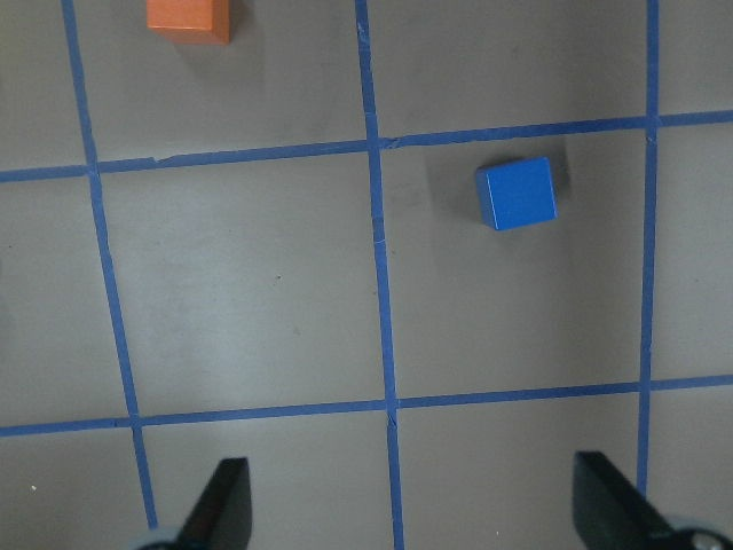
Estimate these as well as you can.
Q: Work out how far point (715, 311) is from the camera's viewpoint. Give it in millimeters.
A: 484
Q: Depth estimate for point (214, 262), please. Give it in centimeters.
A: 48.0
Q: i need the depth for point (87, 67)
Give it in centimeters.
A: 44.8
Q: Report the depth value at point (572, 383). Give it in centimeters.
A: 49.9
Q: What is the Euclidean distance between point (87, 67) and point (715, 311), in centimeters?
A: 59.6
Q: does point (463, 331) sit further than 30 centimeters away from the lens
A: yep
